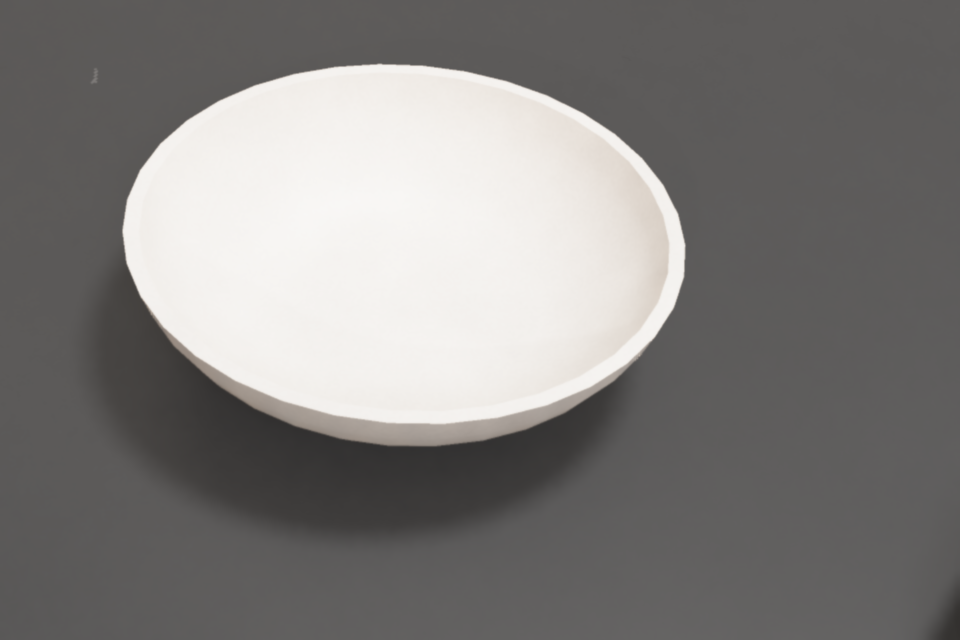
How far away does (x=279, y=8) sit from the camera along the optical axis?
1.430 feet

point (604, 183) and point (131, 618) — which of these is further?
point (604, 183)

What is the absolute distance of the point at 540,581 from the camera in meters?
0.304

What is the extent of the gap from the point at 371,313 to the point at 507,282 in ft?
0.101

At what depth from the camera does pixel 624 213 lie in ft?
1.158

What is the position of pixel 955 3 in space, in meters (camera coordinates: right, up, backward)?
(0.131, 0.087, -0.466)

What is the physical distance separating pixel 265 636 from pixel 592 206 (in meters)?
0.121

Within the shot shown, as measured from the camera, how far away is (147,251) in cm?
32.5

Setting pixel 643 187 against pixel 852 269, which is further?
pixel 852 269

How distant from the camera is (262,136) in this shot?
363 mm

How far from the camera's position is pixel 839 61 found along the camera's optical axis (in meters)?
0.439

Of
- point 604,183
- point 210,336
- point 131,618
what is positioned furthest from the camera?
point 604,183

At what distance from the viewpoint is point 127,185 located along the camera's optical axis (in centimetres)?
37.7

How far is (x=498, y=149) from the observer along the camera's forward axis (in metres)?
0.372

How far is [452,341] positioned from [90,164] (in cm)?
9.9

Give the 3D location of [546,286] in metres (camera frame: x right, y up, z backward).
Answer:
(0.014, 0.007, -0.356)

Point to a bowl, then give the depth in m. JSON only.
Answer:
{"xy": [403, 252], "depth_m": 0.362}

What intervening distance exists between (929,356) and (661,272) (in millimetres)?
67
